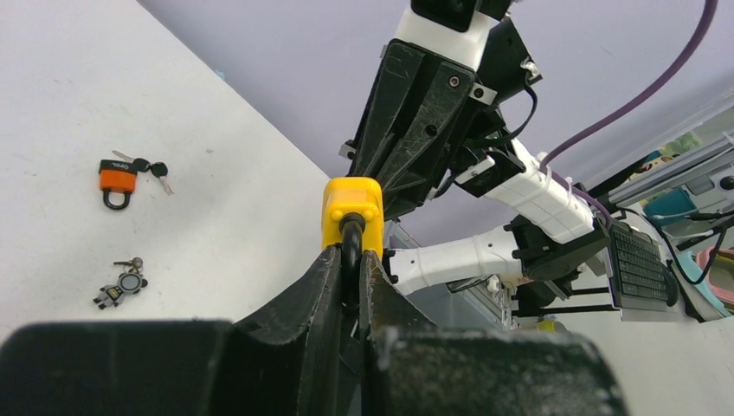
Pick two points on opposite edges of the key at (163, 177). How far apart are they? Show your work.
Physical span ~ 5.4 cm
Opposite edges: (156, 163), (171, 194)
Span in the image = sqrt((171 - 156)**2 + (194 - 163)**2) = 34 px
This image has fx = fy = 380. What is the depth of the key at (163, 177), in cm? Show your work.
Depth = focal length * physical span / span in the image = 380 * 5.4 / 34 = 60.4 cm
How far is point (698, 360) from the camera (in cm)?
192.0
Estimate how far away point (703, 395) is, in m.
1.81
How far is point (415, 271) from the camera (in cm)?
57.5
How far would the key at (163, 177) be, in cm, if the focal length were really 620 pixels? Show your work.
Depth = focal length * physical span / span in the image = 620 * 5.4 / 34 = 98.5 cm
